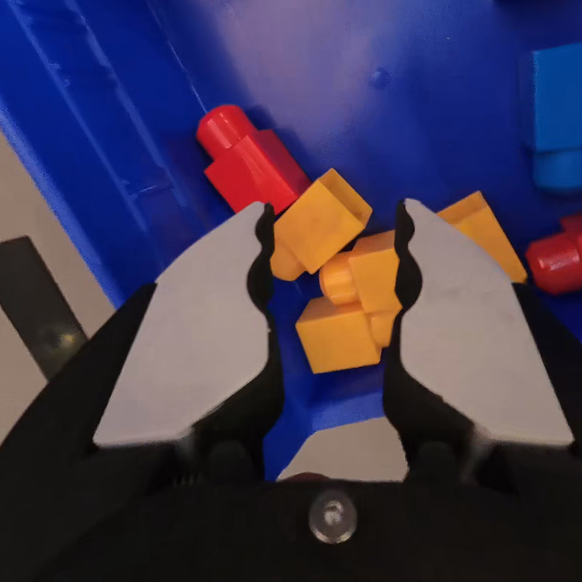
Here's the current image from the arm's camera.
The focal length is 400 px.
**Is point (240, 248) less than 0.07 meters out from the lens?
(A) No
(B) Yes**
A

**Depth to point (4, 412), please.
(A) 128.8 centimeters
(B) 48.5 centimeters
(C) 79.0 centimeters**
B

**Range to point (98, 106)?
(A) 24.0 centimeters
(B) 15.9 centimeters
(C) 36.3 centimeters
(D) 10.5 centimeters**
B

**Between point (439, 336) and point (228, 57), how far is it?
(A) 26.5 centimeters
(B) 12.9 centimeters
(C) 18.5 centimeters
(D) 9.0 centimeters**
C

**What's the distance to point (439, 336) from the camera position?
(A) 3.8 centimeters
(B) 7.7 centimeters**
B

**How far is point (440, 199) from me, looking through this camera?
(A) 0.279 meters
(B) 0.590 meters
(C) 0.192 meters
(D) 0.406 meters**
C

